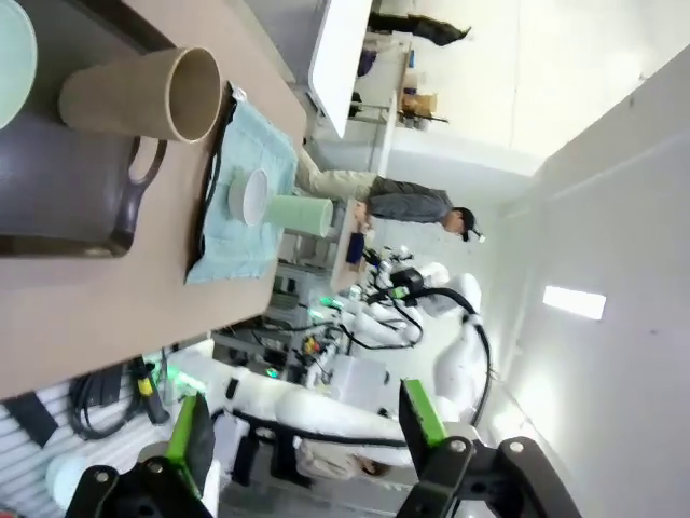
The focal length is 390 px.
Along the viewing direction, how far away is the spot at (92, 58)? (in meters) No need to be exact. approximately 0.33 meters
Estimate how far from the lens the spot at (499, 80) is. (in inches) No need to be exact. approximately 157 inches
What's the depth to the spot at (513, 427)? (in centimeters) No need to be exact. approximately 297 centimeters
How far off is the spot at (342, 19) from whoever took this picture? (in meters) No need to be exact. approximately 1.21 meters
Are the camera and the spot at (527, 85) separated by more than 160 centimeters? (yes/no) yes
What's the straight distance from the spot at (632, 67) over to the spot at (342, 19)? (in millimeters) approximately 4349 millimeters
